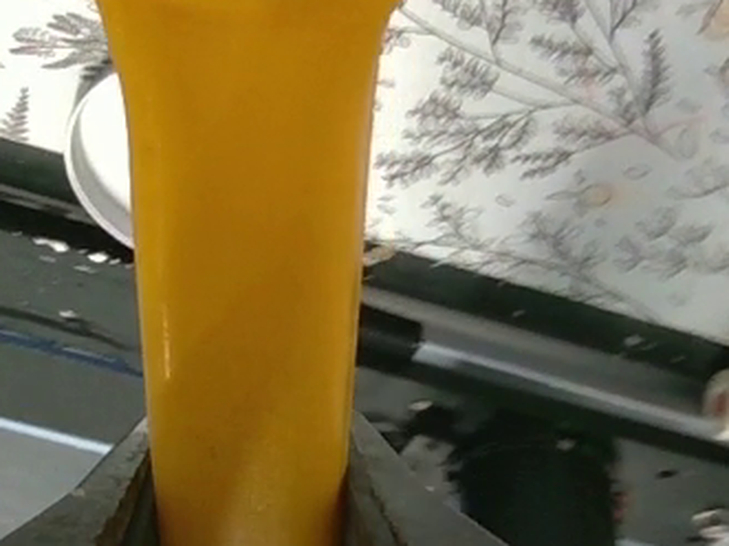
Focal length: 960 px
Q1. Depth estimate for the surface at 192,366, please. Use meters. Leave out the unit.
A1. 0.094

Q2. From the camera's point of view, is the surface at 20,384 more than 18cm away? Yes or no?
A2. yes

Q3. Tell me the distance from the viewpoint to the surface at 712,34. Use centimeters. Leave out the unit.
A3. 26.8

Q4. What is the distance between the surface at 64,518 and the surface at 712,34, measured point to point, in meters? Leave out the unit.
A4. 0.231

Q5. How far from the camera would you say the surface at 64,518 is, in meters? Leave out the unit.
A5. 0.094

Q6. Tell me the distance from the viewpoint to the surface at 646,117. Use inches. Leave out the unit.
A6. 11.4

